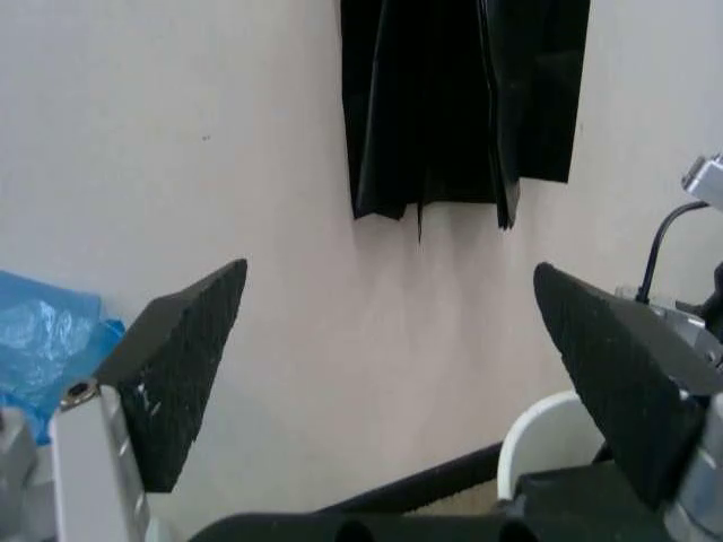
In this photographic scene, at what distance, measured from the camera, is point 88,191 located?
1.249 ft

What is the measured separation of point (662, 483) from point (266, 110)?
0.404 metres

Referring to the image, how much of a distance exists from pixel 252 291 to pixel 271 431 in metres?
0.165

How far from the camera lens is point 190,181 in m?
0.404

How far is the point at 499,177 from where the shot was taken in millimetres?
392

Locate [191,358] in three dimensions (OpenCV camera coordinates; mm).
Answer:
(-42, 16, 90)

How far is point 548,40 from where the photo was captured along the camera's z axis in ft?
1.337

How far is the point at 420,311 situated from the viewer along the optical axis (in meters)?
0.528

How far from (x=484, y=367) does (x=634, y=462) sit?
528 millimetres

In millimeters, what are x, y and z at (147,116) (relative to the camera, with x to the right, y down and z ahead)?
(-220, -121, 376)

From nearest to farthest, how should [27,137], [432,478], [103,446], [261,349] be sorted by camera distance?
[103,446] < [27,137] < [261,349] < [432,478]

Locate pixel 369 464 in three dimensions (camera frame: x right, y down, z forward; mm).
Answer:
(17, 231, 581)

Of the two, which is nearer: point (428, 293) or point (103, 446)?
point (103, 446)

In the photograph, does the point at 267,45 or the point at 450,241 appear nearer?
the point at 267,45

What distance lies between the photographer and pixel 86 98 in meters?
0.358

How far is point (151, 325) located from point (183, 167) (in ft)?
1.170

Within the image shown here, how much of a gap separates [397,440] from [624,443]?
1.720 feet

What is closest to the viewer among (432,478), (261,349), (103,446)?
(103,446)

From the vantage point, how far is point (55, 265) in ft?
1.283

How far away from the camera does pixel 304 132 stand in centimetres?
42.1

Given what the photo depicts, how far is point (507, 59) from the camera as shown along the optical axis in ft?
1.281

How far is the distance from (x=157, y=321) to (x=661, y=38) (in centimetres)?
67.6

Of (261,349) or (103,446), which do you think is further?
(261,349)
